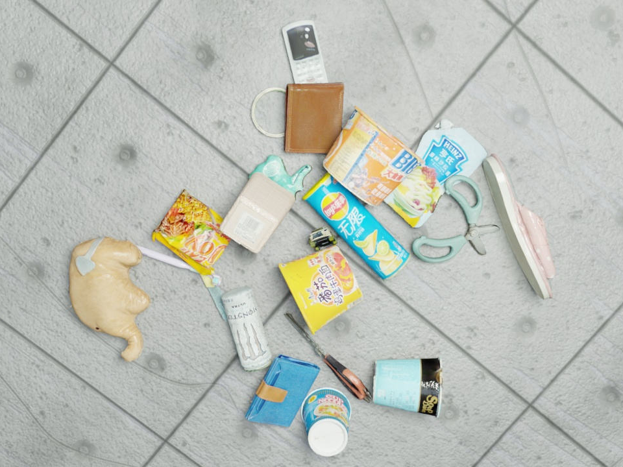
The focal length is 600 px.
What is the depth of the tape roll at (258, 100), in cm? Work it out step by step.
Edge pixels: (269, 87), (269, 137)
True size across the line of sight ≈ 8.8 cm
Size in the image = 137 − 87 = 50 px
Depth = focal length × true size ÷ size in the image = 600 × 8.8 ÷ 50 = 105.6 cm
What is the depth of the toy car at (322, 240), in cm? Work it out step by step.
Edge pixels: (309, 244), (333, 236)
True size across the line of sight ≈ 4.5 cm
Size in the image = √((333 − 309)² + (244 − 236)²) = 25 px
Depth = focal length × true size ÷ size in the image = 600 × 4.5 ÷ 25 = 108.0 cm
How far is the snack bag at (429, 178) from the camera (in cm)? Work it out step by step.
Edge pixels: (468, 133), (394, 211)
True size across the line of sight ≈ 19.2 cm
Size in the image = √((468 − 394)² + (211 − 133)²) = 108 px
Depth = focal length × true size ÷ size in the image = 600 × 19.2 ÷ 108 = 106.7 cm
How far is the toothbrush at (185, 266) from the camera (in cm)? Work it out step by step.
Edge pixels: (137, 247), (220, 283)
True size across the line of sight ≈ 16.3 cm
Size in the image = √((220 − 137)² + (283 − 247)²) = 90 px
Depth = focal length × true size ÷ size in the image = 600 × 16.3 ÷ 90 = 108.7 cm
